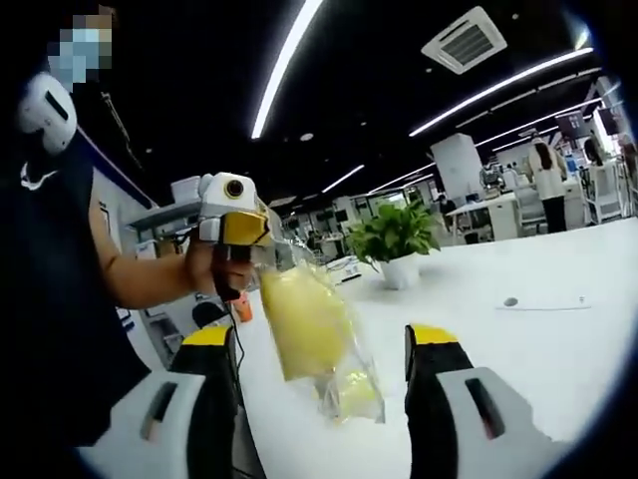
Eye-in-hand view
> Along the viewing direction, how far away is the surface at (469, 156) (m)? A rough figure will do. Just the number.
4.2
> Camera-to-surface at (490, 146) range (m)? A rough figure will do. Just the number.
4.3
> closest to cam between the surface at (350, 269) and the surface at (402, 259)?
surface at (402, 259)
> i need the depth for the surface at (398, 186)
Use m. A rough figure will do. Just the number.
5.6
> I'd like the distance from the camera to the surface at (445, 158). Use m. A rough figure will do. Just the number.
4.8
